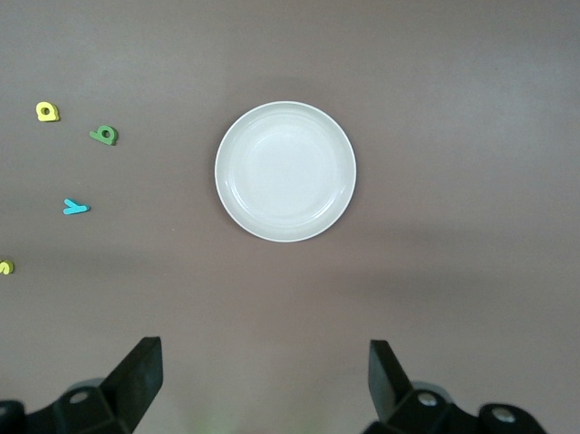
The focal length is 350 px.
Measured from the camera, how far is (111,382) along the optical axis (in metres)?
0.11

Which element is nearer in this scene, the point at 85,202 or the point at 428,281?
the point at 85,202

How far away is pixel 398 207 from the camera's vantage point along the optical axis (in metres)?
0.54

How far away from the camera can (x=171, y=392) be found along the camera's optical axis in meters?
0.60

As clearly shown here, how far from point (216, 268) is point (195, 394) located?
237mm

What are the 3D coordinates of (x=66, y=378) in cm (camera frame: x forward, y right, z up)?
(59.3, -37.9, -27.5)

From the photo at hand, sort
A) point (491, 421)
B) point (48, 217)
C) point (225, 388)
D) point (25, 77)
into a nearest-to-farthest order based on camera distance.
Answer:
point (491, 421), point (25, 77), point (48, 217), point (225, 388)

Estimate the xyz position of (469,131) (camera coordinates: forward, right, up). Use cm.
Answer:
(51.2, 26.1, 12.5)

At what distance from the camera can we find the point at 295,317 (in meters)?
0.57

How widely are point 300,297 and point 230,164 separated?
23.6 centimetres

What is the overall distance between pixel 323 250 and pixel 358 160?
147 mm

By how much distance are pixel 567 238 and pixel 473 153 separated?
0.21m

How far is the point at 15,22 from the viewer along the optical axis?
468 millimetres

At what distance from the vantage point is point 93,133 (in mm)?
499

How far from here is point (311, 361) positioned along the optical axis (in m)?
0.59

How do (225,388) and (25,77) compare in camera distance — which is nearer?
(25,77)

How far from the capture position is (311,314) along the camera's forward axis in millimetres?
572

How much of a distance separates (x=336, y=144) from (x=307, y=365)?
36.7cm

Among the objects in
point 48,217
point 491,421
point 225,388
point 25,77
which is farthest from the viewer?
point 225,388

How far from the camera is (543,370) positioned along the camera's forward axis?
0.60 meters

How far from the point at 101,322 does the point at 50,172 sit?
24.7 cm

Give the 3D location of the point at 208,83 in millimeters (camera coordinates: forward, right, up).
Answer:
(491, -113, 186)

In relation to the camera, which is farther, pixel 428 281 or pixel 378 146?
pixel 428 281
